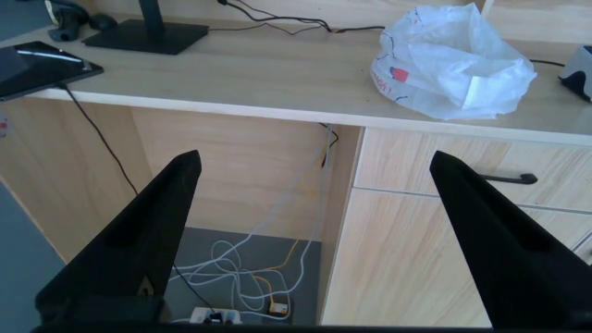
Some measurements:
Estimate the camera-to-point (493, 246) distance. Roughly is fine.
That's 4 inches.
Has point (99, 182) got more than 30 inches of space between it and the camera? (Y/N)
Y
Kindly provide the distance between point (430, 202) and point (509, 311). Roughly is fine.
They're about 20 inches apart.
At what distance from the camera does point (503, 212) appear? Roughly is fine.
Around 4 inches.
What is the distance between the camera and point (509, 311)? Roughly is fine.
It's roughly 3 inches from the lens.
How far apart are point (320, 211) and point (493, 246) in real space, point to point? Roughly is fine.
I'd say 46 inches.
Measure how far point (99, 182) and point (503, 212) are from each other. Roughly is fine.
Somewhere around 43 inches.
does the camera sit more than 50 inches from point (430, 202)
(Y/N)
N
